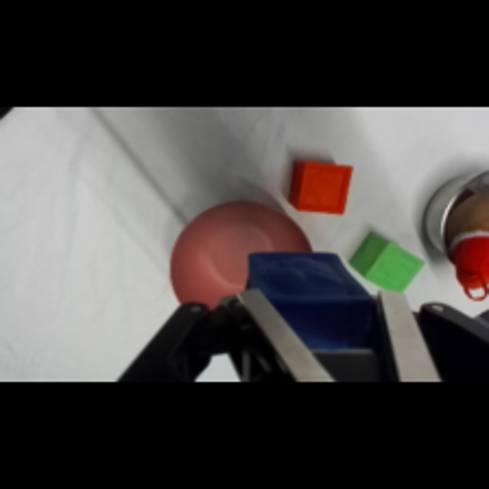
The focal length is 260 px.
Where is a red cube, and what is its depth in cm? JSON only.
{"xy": [321, 186], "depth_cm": 29.7}
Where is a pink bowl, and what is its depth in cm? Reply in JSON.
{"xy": [223, 254], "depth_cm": 36.3}
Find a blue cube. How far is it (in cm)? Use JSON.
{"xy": [311, 302], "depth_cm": 11.9}
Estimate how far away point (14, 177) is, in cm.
32.7
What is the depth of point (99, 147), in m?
0.321
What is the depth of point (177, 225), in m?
0.352
